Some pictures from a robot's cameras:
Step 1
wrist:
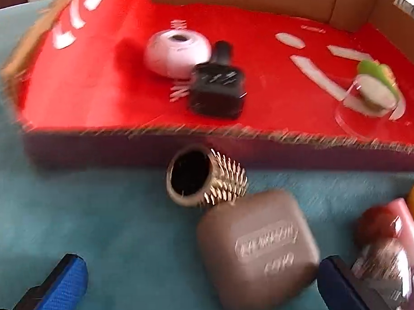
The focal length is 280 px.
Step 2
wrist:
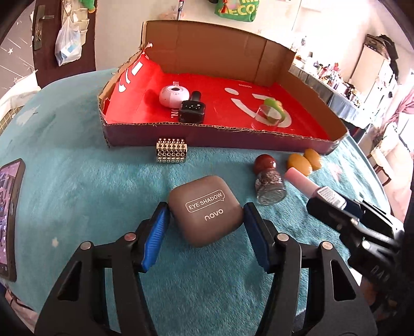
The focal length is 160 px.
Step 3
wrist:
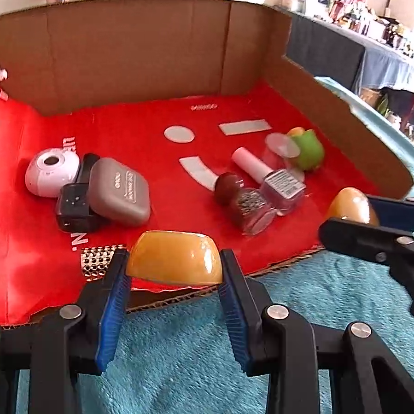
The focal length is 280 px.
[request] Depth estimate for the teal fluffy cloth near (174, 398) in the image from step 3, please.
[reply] 132 mm
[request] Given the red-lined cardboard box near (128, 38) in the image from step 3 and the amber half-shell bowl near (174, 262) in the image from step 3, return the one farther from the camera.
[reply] the red-lined cardboard box
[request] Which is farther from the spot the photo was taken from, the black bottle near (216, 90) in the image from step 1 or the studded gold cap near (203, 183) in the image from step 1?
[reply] the black bottle
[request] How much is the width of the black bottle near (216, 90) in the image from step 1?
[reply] 33 mm
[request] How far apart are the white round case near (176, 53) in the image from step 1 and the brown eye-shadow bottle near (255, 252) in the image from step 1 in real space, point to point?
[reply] 140 mm
